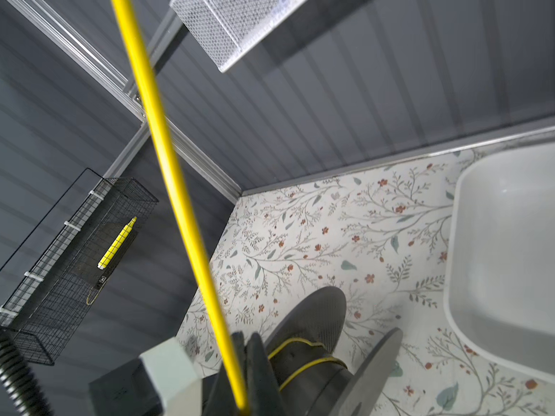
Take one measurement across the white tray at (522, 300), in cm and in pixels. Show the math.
Physical size ≈ 24.2 cm
Opposite edges: (523, 148), (523, 372)
Apparent size = 372 − 148 = 224 px
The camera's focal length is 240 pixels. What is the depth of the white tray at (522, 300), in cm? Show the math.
Depth = focal length × physical size / apparent size = 240 × 24.2 / 224 = 25.9 cm
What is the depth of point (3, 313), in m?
0.497
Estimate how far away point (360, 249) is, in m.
0.445
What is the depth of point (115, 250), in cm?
52.3
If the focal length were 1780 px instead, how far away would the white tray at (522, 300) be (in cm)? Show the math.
Depth = focal length × physical size / apparent size = 1780 × 24.2 / 224 = 192.3 cm
